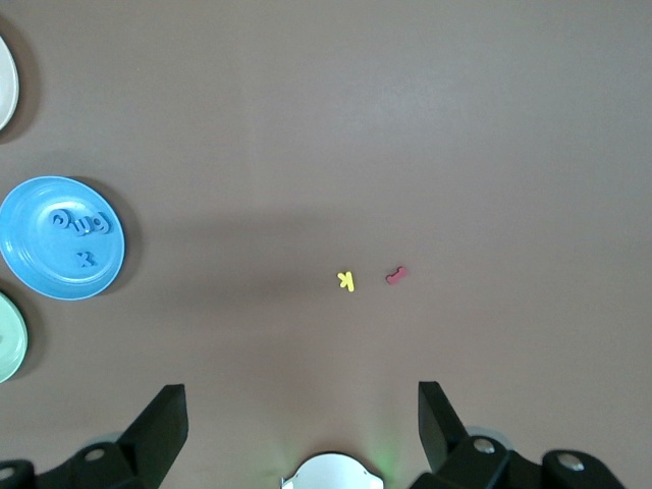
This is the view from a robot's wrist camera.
Q: How far would I have to move to get from the blue plate @ (32, 275) to the red letter @ (396, 275) in a straight line? Roughly is fine.
A: 59 cm
Q: How far would I have to move to get from point (50, 225) to point (499, 362) in a straight line? Roughly is fine.
A: 77 cm
Q: How far would I have to move to get from point (449, 85) to point (359, 423) in a straight line? Roughly is fine.
A: 58 cm
Q: How far would I have to move to get from point (232, 110) to point (179, 173) in a straight line? Roughly is fine.
A: 13 cm
Q: depth from camera for the blue plate @ (32, 275)
Roughly is fine.
A: 63 cm
Q: How far does the red letter @ (396, 275) lie from the point of view of this shot? Roughly is fine.
A: 64 cm
Q: Check which of point (232, 110) and point (359, 423) is farther from the camera.
A: point (359, 423)
Q: Compute the depth of point (179, 173) in camera coordinates. Roughly is fine.
A: 61 cm
